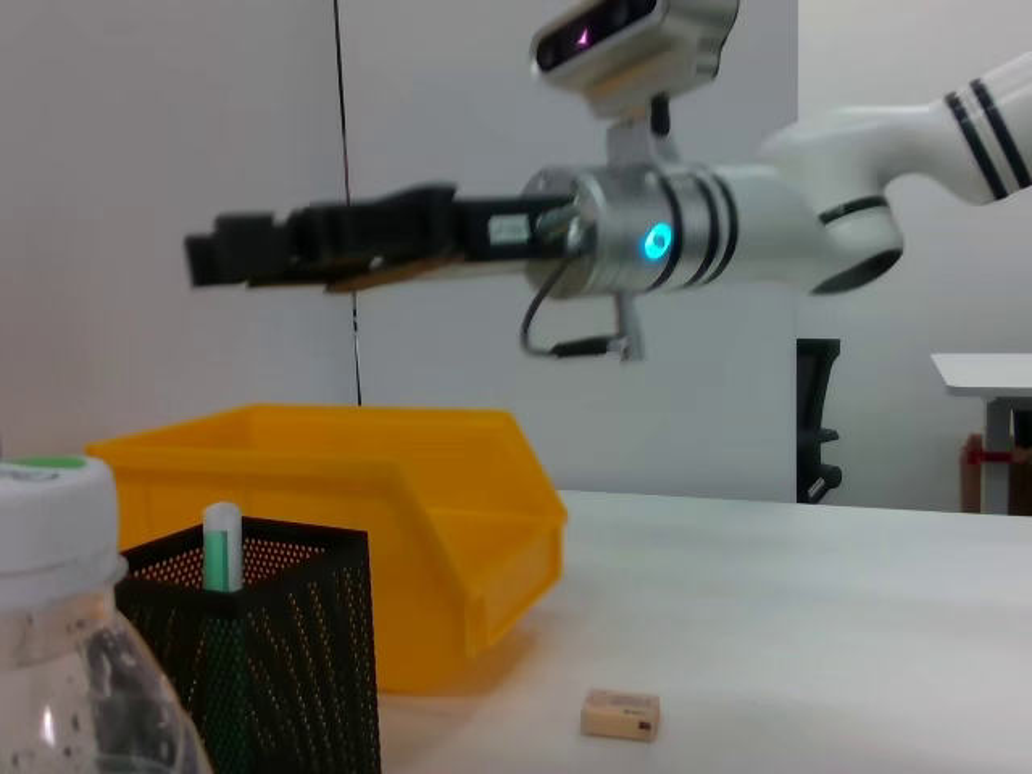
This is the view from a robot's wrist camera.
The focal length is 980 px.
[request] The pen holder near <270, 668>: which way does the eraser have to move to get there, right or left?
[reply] Left.
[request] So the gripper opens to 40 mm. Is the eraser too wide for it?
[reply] No.
